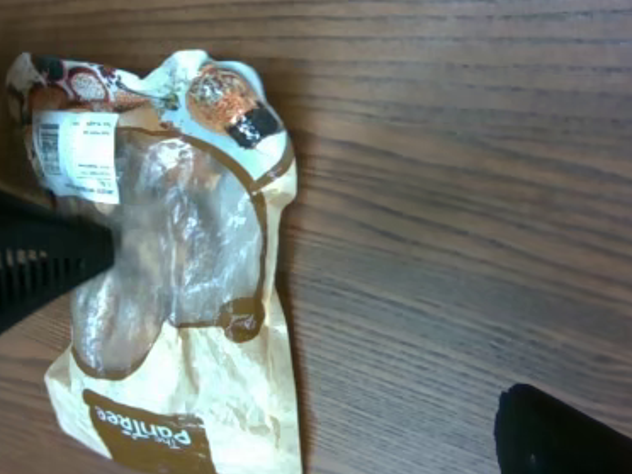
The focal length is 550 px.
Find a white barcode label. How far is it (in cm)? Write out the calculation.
Position in the image: (75, 135)
Edge pixels: (76, 112), (76, 196)
Span in pixels = 196 − 112 = 84 px
Actual span ≈ 3.9 cm
Depth = focal length × actual span / span in pixels = 550 × 3.9 / 84 = 25.5 cm
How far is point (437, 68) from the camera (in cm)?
20.7
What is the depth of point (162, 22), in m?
0.252
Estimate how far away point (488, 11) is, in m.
0.195
